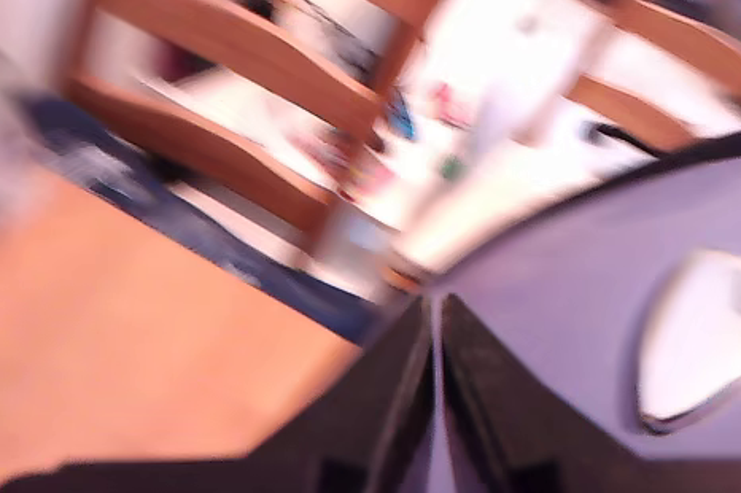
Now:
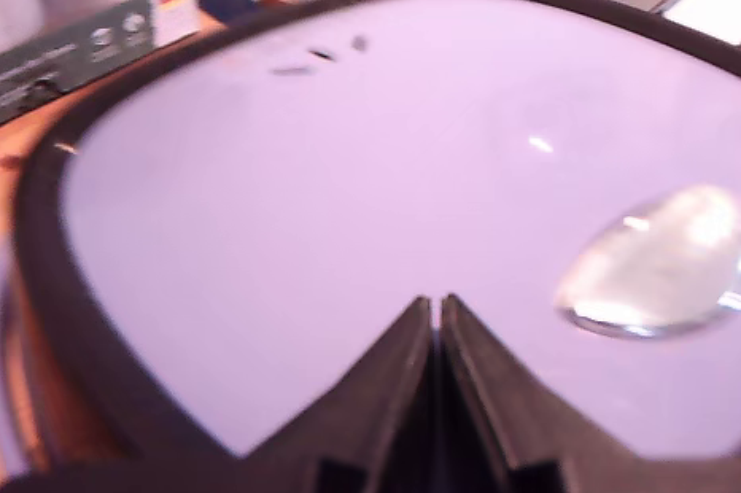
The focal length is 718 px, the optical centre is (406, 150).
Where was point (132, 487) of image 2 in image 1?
on the gripper
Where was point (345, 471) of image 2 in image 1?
on the gripper
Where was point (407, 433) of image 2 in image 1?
on the gripper
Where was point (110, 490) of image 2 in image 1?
on the gripper
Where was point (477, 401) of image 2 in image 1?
on the gripper
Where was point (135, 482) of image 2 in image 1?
on the gripper
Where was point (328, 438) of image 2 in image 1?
on the gripper
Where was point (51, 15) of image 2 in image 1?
out of view
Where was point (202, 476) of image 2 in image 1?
on the gripper
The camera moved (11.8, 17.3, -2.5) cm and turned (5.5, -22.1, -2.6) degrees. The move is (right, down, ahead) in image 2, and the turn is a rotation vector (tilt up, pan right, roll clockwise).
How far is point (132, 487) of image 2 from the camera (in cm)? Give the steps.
In image 1: it moves with the camera, so can't triangulate
Estimated depth ≈ 5.6 cm
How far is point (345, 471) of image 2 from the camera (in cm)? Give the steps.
In image 1: it moves with the camera, so can't triangulate
Estimated depth ≈ 6.5 cm
